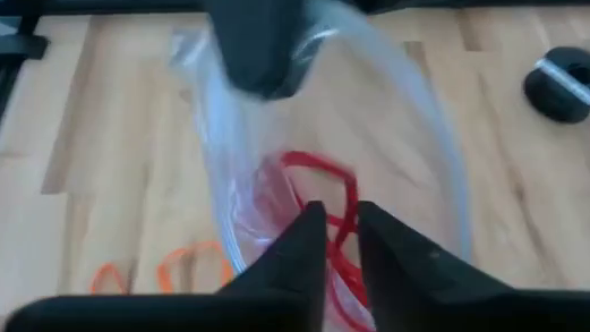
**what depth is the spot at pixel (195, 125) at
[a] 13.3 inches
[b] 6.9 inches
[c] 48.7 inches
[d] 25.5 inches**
a

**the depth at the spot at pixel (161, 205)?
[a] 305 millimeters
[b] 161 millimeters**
a

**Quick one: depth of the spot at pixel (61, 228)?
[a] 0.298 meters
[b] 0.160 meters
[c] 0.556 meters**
a

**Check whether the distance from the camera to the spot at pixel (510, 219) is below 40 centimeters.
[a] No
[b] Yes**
b

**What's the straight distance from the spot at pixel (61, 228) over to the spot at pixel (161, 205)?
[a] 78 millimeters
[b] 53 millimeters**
a

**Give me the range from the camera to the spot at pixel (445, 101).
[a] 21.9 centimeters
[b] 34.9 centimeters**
b

